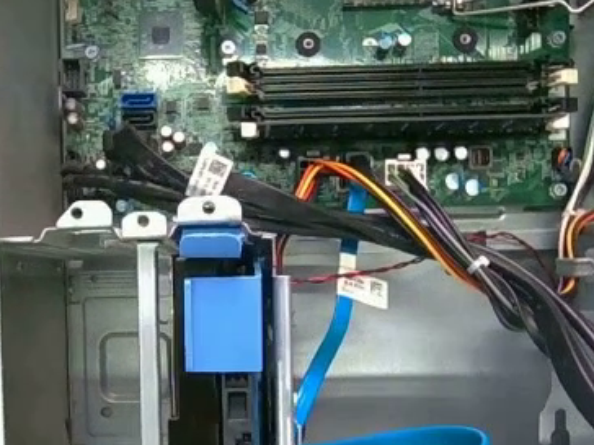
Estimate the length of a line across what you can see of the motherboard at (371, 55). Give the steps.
Physical size ~ 24.4 cm
Edge pixels: (64, 55), (568, 55)
Size in the image = 568 - 64 = 504 px
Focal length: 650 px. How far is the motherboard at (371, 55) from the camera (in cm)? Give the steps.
Distance = focal length * physical size / size in the image = 650 * 24.4 / 504 = 31.5 cm
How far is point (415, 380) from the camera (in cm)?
33.4
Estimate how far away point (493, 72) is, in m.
0.301
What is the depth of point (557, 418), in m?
0.273
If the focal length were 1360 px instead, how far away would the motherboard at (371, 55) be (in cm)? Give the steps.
Distance = focal length * physical size / size in the image = 1360 * 24.4 / 504 = 65.8 cm
